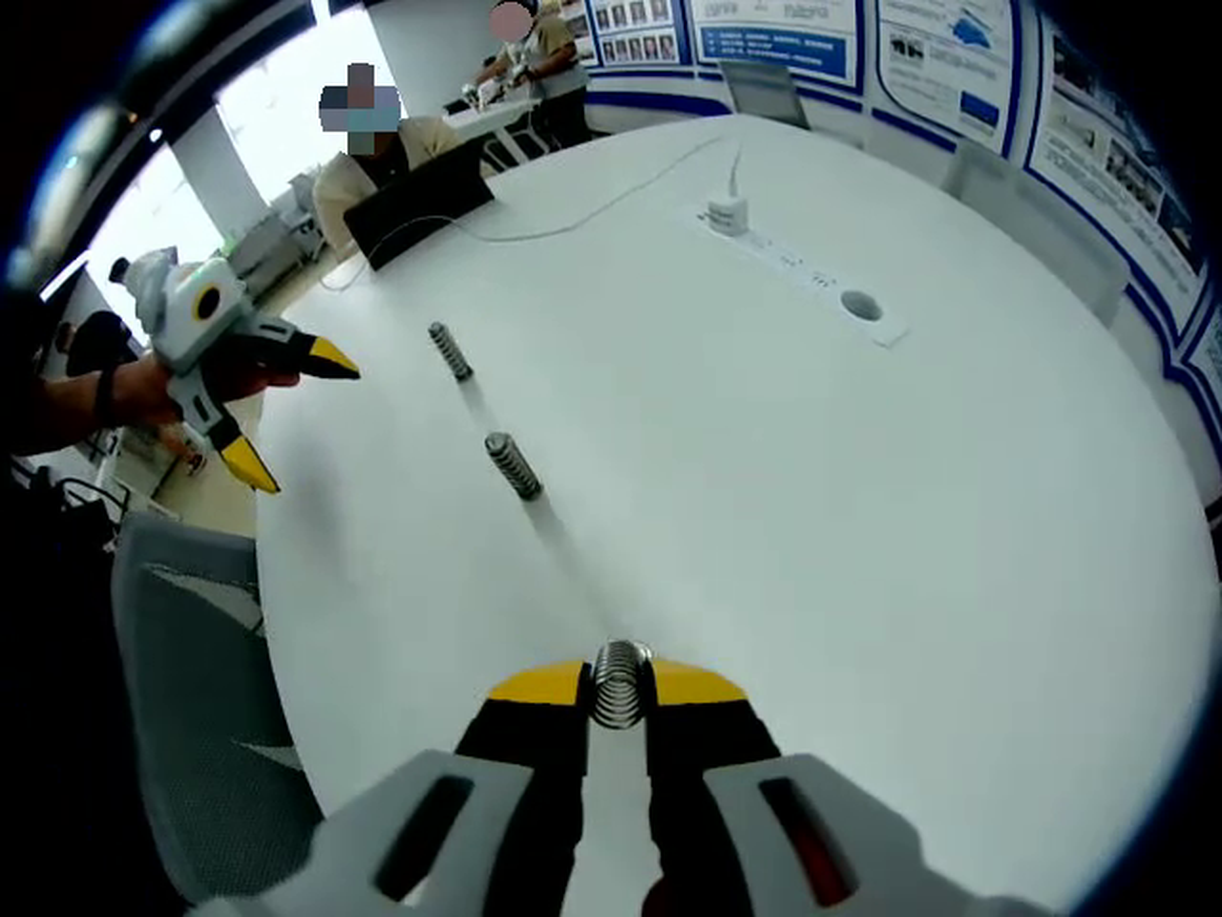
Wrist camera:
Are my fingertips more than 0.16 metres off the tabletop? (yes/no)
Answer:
no
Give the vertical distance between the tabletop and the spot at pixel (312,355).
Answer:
roughly 0.093 metres
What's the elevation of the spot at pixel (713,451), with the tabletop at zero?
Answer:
roughly 0.000 metres
